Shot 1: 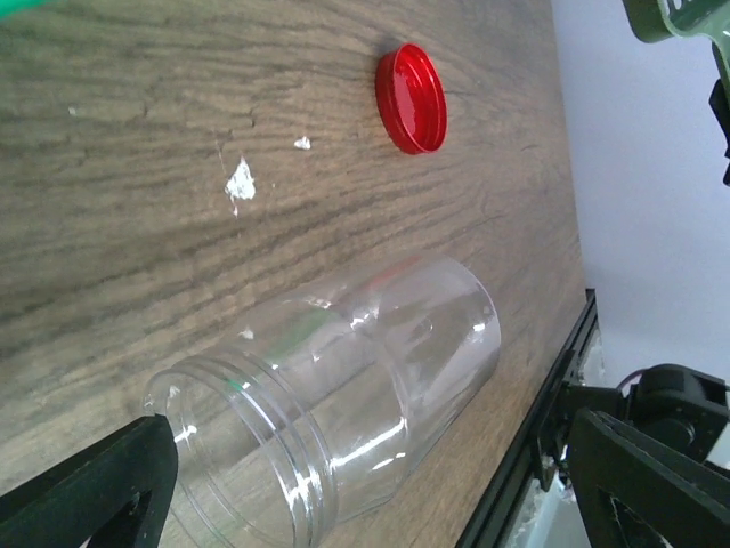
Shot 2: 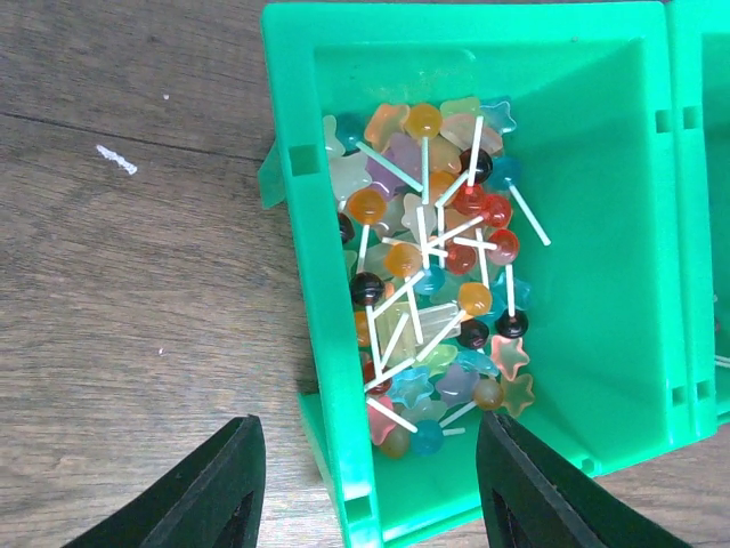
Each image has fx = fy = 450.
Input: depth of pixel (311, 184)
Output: Around 104 mm
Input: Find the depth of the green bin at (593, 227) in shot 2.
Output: Around 161 mm
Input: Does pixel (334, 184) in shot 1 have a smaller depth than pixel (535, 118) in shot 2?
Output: Nope
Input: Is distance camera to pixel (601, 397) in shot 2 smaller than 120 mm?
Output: Nope
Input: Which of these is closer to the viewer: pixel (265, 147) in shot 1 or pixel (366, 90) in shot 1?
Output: Pixel (265, 147) in shot 1
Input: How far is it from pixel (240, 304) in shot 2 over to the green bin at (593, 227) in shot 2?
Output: Around 137 mm
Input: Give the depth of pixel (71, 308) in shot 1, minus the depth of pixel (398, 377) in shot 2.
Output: -60 mm
